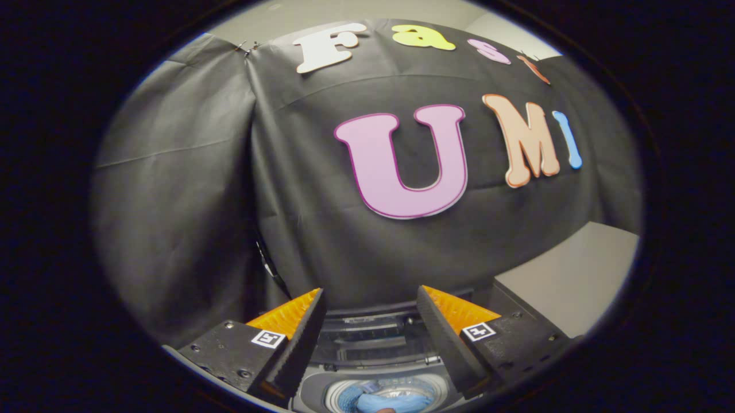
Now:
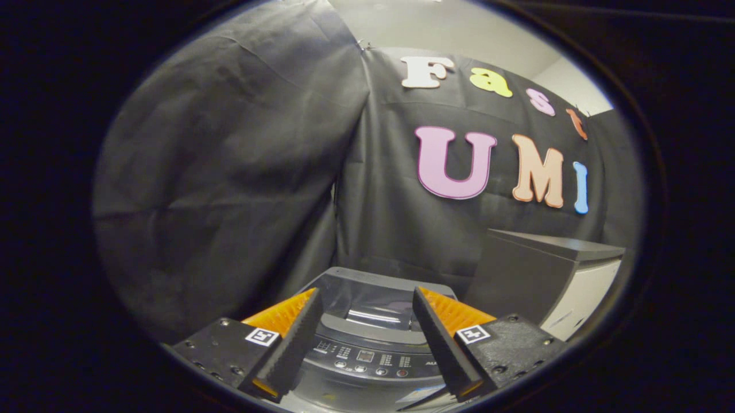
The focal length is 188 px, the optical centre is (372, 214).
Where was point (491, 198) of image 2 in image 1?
[476, 195]
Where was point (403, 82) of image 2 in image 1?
[299, 69]
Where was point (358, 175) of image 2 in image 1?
[280, 234]
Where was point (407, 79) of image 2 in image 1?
[303, 63]
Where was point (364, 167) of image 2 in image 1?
[282, 220]
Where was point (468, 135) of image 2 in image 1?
[419, 113]
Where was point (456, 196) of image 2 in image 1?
[430, 211]
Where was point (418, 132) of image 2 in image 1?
[340, 132]
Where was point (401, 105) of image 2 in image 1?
[304, 100]
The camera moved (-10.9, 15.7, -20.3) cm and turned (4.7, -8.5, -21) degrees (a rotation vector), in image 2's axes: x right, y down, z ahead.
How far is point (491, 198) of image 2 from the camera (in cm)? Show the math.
In image 1: (476, 195)
Lens distortion: too large to triangulate
Depth by eye ≈ 56.9 cm
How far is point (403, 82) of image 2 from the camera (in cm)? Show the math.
In image 1: (299, 69)
Lens distortion: too large to triangulate
Depth by eye ≈ 61.3 cm
